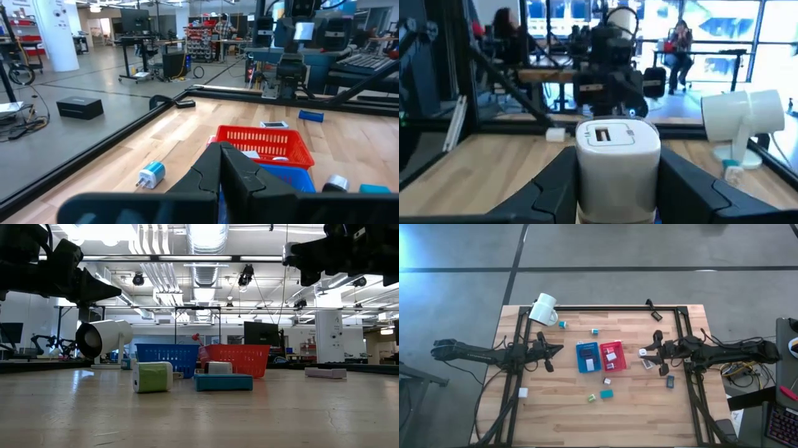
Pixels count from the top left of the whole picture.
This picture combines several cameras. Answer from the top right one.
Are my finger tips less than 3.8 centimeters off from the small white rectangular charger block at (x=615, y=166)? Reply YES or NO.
YES

